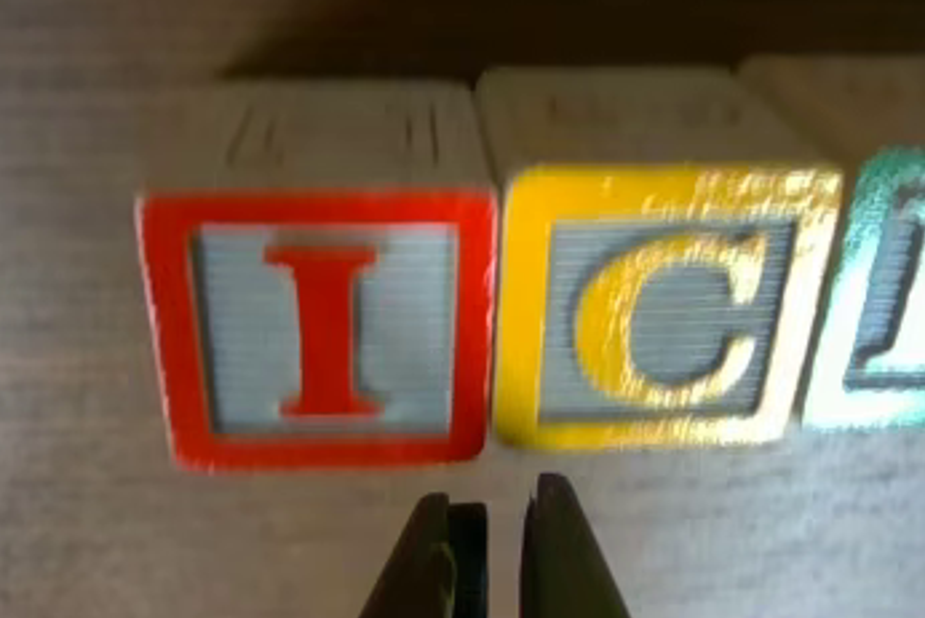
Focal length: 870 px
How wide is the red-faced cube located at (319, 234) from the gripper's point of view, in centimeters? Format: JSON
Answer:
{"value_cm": 3.0}
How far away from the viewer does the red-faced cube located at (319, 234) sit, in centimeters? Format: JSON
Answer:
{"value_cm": 7.3}
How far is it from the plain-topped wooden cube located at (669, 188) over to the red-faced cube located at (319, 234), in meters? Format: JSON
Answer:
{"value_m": 0.030}
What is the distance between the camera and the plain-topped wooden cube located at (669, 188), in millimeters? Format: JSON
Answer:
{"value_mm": 74}
